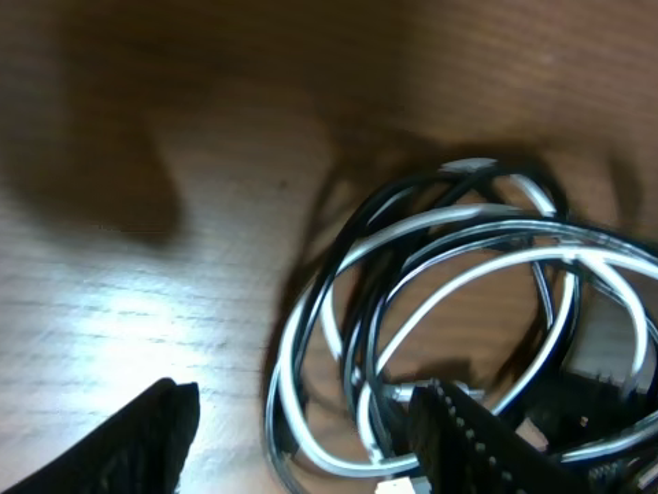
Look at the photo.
### For this image, determine the depth of point (84, 157).
9.9 centimetres.

### Between point (37, 59) and point (343, 266), what's closest to the camera?
Point (37, 59).

### Need the farther of point (476, 187) and point (431, 356) from the camera.
Point (431, 356).

### point (381, 45) further than 24 centimetres from cam
No.

### the depth at point (213, 356)?
13.1 centimetres.

### Can you estimate how far point (476, 187) is from point (381, 45)?
5.1 centimetres.

